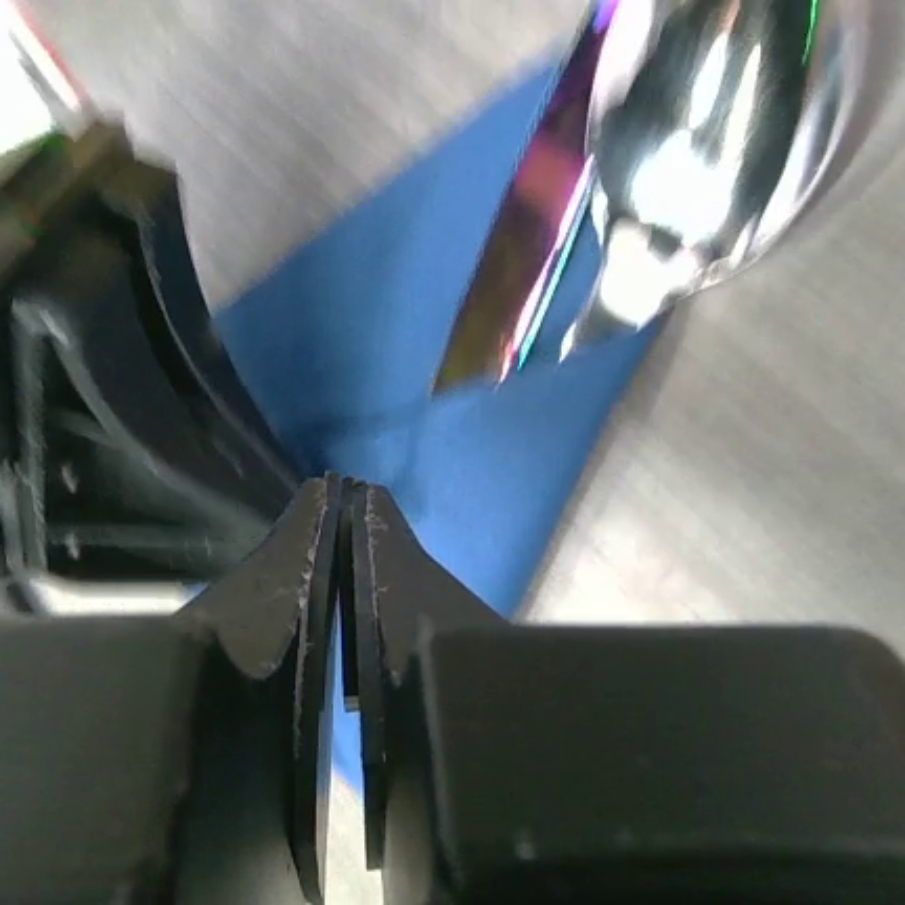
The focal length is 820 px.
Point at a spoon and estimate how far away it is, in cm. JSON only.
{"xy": [696, 118], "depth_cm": 14.4}
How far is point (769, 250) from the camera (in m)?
0.144
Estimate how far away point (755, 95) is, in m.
0.135
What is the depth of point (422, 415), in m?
0.206
